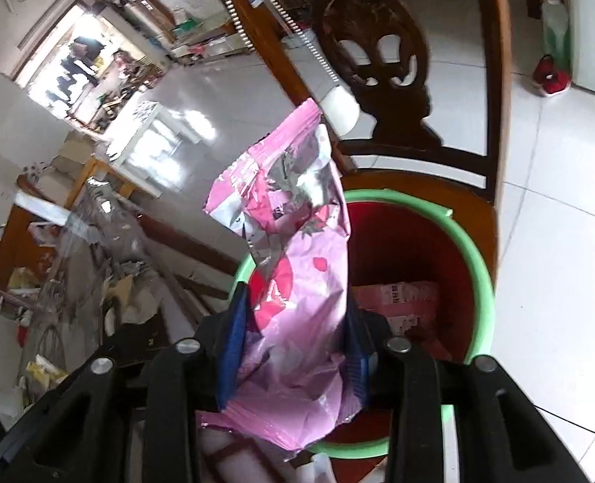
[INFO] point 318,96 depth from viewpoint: 146.2 centimeters
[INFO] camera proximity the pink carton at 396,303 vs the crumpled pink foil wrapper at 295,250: The crumpled pink foil wrapper
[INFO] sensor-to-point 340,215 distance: 11.4 centimeters
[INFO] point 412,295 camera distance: 31.8 centimeters
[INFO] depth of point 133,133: 175.1 centimeters
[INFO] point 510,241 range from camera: 72.6 centimeters
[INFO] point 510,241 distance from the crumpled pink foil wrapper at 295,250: 89.3 centimeters
